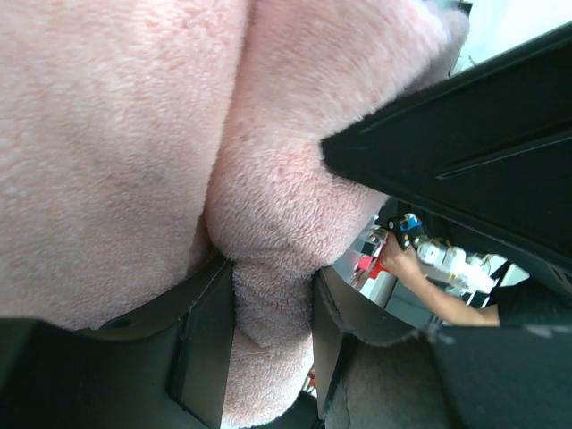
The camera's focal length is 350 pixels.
> What side-to-side motion aligns the claw with the pink towel @ [107, 152]? (in metres) Round it. Answer in JSON. Use signs: + is right.
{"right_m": -0.04}
